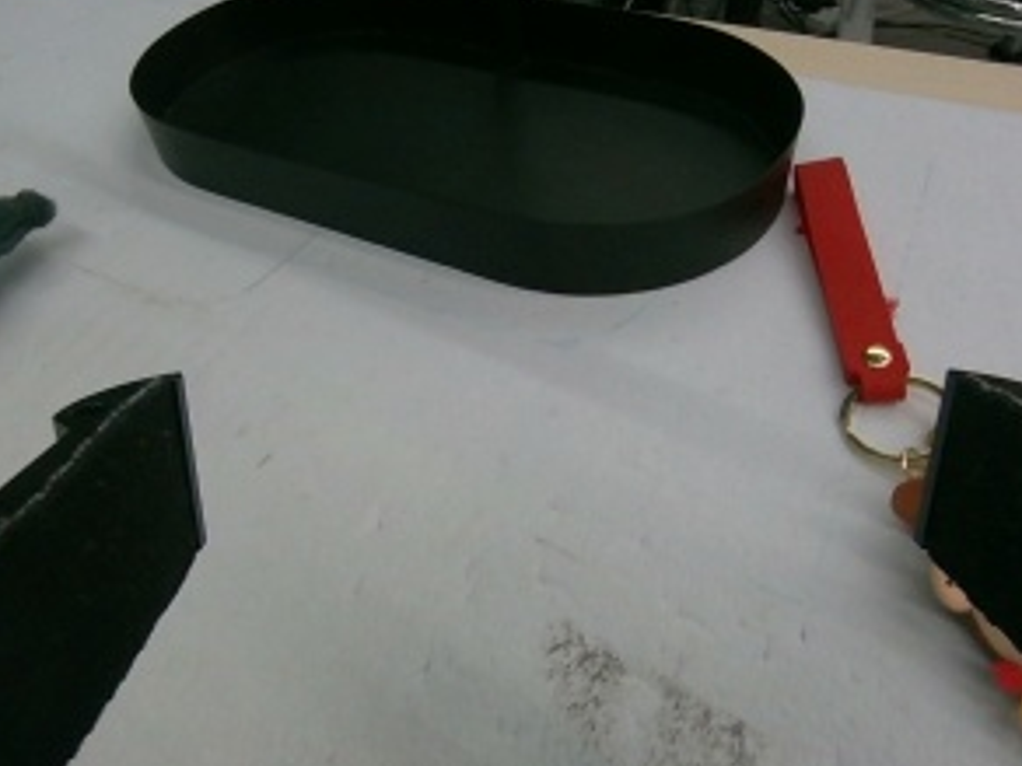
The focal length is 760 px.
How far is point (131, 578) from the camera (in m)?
0.074
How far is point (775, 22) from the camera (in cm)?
172.4
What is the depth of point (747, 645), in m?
0.168
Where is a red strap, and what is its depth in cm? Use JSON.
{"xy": [869, 351], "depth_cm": 22.0}
